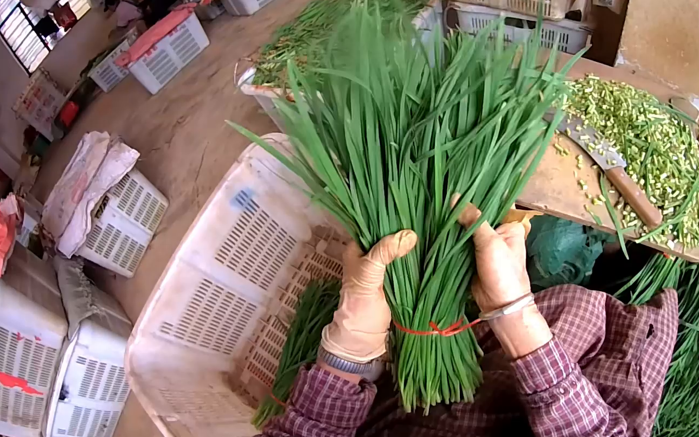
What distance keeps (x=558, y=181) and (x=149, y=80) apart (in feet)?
8.389

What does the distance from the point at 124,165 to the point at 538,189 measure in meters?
1.259

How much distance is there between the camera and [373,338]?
1.068ft

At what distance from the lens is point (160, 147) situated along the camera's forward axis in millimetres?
1597

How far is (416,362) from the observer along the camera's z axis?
339 millimetres

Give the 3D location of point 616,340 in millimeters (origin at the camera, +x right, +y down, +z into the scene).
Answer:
(356, 174, 324)

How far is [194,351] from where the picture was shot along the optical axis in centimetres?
76.1

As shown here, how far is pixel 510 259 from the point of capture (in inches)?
10.23

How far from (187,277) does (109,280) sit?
2.925 ft

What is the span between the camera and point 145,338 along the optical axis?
0.607 m

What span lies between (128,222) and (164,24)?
157.5 centimetres

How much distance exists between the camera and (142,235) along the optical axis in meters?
1.196

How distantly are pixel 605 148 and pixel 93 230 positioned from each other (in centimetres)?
150.4

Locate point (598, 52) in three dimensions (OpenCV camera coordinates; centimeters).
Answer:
(70.9, -49.4, 68.2)

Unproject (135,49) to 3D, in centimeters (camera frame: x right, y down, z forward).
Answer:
(-163.1, -119.9, 185.5)

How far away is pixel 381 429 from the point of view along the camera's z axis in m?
0.396

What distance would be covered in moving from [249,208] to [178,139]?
1.075 m

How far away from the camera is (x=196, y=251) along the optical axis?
2.303ft
